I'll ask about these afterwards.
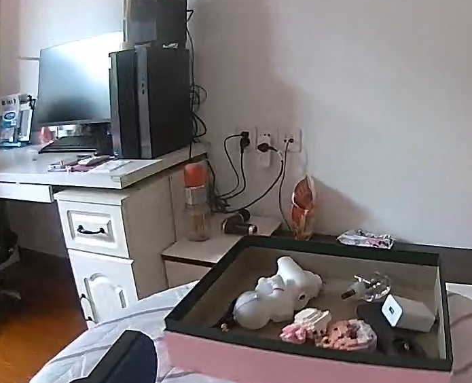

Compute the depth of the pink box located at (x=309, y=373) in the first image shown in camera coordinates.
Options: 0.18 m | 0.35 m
0.35 m
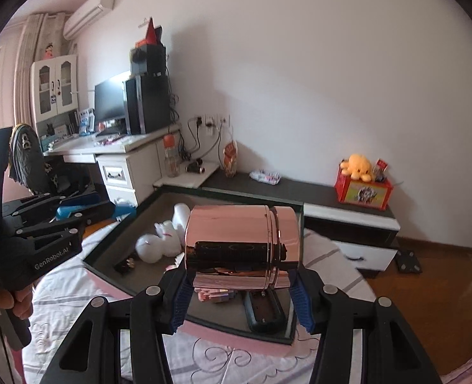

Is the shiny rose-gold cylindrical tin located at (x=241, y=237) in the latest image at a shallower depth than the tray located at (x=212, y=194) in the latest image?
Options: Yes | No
Yes
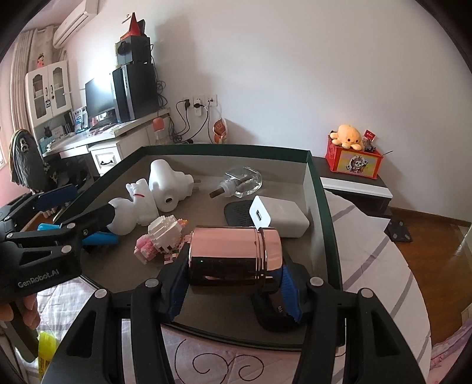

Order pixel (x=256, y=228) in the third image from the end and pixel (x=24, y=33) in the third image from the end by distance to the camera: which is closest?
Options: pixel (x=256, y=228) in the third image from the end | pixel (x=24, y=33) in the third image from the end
pixel (x=256, y=228) in the third image from the end
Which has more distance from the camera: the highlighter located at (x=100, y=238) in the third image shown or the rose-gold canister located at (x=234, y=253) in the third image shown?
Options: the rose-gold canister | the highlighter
the highlighter
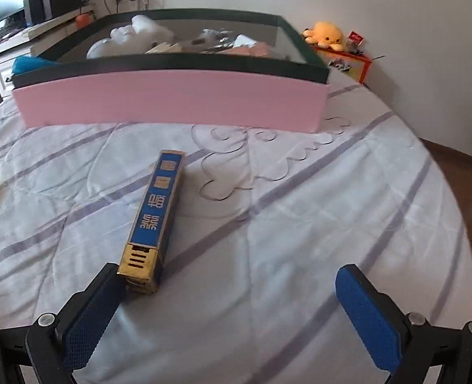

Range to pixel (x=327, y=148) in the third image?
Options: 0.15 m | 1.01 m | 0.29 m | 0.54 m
1.01 m
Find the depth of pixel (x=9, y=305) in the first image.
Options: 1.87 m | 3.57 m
1.87 m
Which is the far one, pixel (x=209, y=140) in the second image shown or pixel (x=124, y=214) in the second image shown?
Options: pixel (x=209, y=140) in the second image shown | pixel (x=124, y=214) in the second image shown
pixel (x=209, y=140) in the second image shown
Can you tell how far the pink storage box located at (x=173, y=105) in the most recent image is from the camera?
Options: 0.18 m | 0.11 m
0.18 m
